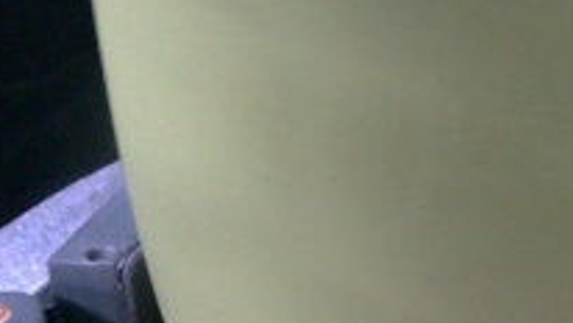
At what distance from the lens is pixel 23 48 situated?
1.064m

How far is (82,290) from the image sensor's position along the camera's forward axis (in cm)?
7.8

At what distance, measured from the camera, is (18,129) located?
1.127 m

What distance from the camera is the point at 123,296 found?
77mm

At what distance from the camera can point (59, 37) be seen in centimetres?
109.2

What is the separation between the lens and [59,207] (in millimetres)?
1457
